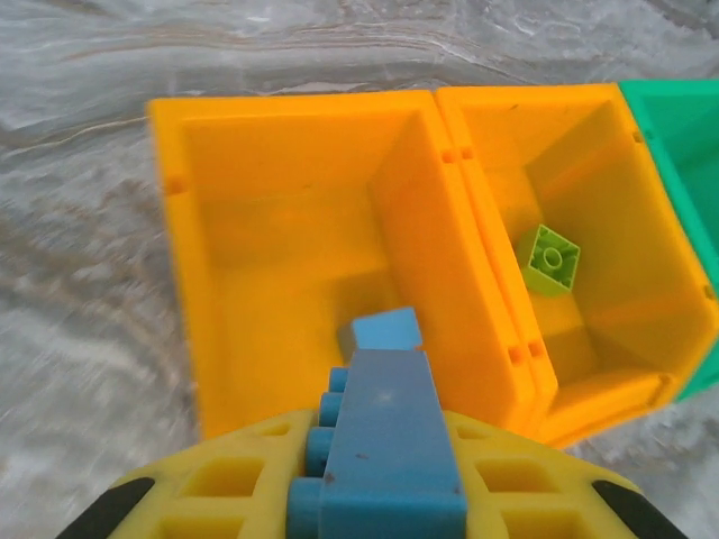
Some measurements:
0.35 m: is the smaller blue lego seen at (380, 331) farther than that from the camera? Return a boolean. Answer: False
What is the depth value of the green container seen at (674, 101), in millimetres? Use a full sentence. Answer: In camera coordinates, the green container seen at (674, 101) has a depth of 265 mm.
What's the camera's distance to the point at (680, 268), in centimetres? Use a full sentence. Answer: From the viewpoint of this photo, the point at (680, 268) is 22.2 cm away.
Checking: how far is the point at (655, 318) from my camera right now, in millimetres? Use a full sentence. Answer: From where the picture was taken, the point at (655, 318) is about 238 mm away.
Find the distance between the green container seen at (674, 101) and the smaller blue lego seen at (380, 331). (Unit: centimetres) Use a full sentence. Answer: distance from the green container seen at (674, 101) to the smaller blue lego seen at (380, 331) is roughly 23.2 cm
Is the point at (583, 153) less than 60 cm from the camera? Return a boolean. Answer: True
